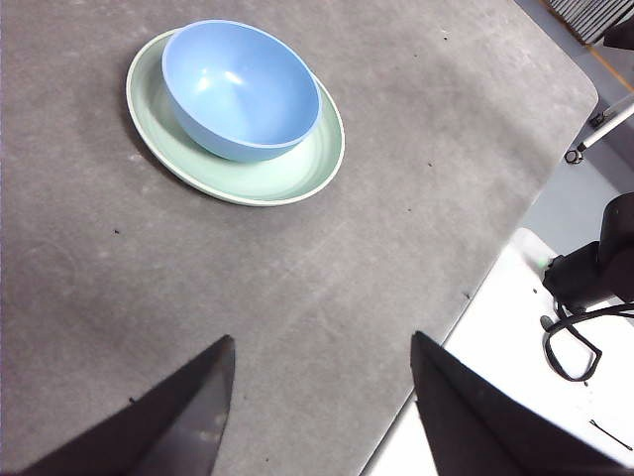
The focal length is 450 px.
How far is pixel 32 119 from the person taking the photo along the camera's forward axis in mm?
347

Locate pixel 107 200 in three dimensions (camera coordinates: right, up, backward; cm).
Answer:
(-16.4, 2.9, -34.3)

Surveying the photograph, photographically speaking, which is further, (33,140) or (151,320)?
(33,140)

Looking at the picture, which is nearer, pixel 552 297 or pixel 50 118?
pixel 50 118

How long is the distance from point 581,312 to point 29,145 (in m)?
0.534

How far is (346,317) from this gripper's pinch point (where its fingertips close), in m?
0.269

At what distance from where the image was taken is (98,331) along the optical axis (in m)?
0.300

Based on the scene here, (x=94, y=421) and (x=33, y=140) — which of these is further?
(x=33, y=140)

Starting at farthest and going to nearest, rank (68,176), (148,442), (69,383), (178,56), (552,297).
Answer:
(552,297) > (178,56) > (68,176) > (69,383) > (148,442)

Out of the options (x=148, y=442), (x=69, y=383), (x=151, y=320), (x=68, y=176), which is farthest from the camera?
(x=68, y=176)

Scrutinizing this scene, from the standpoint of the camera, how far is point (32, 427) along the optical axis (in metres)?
0.263

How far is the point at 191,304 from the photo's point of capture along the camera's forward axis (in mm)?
336

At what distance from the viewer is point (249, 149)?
35.9 cm

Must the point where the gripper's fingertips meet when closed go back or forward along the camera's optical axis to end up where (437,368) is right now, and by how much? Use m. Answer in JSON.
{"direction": "back", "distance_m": 0.025}

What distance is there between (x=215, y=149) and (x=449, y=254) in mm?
263

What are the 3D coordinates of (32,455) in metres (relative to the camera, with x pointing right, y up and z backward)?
(-0.168, -0.125, -0.257)

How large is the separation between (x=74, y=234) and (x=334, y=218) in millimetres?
219

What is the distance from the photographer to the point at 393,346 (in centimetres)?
39.7

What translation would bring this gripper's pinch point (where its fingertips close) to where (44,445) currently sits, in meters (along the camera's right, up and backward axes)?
(-0.164, -0.091, -0.139)

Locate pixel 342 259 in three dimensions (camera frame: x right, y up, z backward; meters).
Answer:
(0.016, -0.019, -0.415)

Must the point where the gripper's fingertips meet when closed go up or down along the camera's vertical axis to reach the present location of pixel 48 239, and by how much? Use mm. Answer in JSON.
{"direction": "up", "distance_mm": 29}

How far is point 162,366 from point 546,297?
16.17 inches

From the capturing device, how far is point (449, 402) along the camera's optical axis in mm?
92

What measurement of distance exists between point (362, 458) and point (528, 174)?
0.446 meters

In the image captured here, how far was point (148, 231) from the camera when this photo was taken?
346 millimetres

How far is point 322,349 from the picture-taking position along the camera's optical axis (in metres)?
0.366

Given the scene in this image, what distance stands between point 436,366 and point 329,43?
0.528 m
